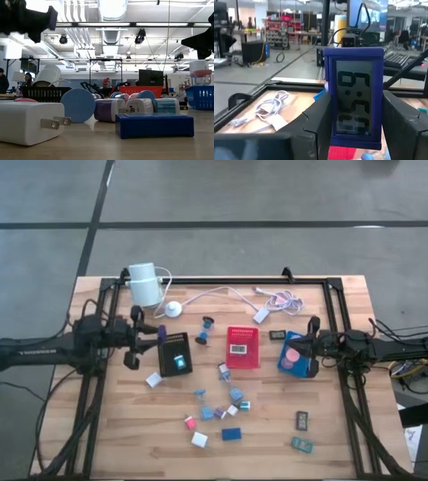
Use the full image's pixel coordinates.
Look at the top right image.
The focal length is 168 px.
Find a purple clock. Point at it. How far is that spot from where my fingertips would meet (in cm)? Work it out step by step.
Where the fingertips would meet: at (356, 98), depth ≈ 11.0 cm
Purple clock: at (353, 95), depth ≈ 9.4 cm
Ahead = object depth - fingertip depth = 9.4 - 11.0 = -1.6 cm
Right of the fingertips ≈ -0.3 cm
Down from the fingertips ≈ -0.4 cm
Straight-line distance = sqrt(ahead^2 + right^2 + down^2) = sqrt((-1.6)^2 + (-0.3)^2 + (-0.4)^2) = 1.7 cm
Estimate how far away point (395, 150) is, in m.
0.078
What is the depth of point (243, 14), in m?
4.971
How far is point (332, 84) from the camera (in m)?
0.092
